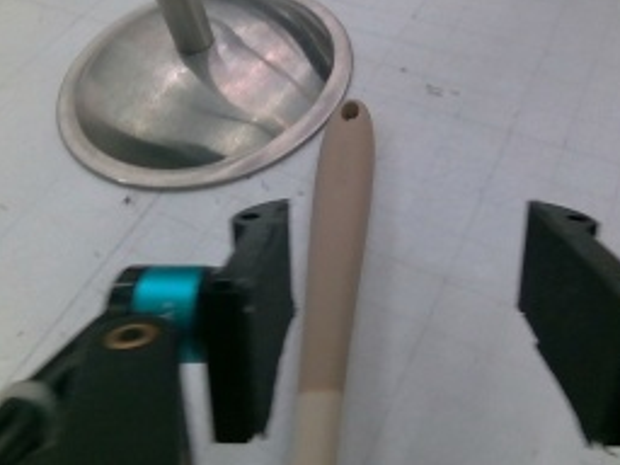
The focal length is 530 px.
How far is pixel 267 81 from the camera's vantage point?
10.07 inches

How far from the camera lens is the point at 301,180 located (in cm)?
22.5

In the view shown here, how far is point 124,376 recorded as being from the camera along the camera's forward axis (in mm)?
64

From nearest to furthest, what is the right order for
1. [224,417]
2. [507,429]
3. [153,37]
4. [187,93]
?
[224,417] < [507,429] < [187,93] < [153,37]

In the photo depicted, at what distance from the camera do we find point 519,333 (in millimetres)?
176

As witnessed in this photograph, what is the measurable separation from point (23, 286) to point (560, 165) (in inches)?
8.76

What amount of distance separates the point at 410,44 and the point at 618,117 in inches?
4.16

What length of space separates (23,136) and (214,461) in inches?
7.35

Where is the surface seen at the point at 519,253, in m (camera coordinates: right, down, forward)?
(0.079, 0.008, 0.192)

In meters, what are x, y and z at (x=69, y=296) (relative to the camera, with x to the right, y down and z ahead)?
(-0.092, 0.025, 0.211)

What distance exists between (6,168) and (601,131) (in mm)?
270

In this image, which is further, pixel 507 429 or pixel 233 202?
pixel 233 202

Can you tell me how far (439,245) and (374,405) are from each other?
0.065 m

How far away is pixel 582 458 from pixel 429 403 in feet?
0.157

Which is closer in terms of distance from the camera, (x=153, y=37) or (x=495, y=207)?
(x=495, y=207)

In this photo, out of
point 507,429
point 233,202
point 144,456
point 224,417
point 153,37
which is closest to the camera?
point 144,456

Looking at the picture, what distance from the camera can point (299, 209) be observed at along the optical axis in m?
0.218

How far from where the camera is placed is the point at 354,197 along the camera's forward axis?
0.202 meters

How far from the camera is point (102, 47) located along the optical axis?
11.27 inches

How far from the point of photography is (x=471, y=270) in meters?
0.191

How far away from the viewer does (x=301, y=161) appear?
0.231 metres

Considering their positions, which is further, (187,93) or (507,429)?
(187,93)

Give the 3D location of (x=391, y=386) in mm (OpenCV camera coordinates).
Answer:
(27, 51, 174)
